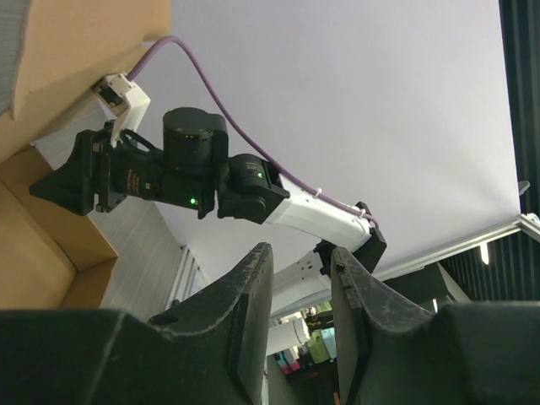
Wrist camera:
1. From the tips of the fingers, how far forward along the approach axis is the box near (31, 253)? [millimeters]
157
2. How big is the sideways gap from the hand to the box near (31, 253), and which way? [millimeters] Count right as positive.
-334
